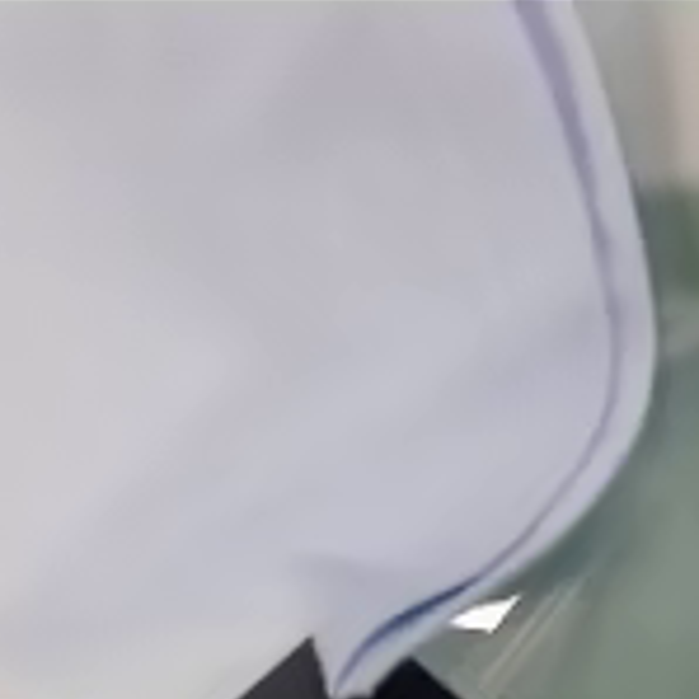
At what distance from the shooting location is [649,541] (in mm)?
183

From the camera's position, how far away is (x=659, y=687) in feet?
0.639

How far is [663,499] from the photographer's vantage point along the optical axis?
0.178 m

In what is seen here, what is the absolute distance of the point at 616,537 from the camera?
18.6 cm

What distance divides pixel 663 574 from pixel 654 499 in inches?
0.60

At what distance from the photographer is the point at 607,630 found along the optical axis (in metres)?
0.196

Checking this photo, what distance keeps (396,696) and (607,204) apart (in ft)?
0.259

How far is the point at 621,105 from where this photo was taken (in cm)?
15.4

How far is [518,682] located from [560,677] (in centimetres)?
1.0

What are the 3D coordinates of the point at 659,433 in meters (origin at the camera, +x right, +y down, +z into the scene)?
(0.050, 0.014, 0.173)

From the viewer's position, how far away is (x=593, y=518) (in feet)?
0.612

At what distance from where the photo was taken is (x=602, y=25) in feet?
0.492

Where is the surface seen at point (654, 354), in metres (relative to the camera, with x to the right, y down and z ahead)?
(0.047, 0.001, 0.167)

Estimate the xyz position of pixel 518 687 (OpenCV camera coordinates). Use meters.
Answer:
(0.035, 0.069, 0.215)

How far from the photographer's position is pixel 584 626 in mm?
199
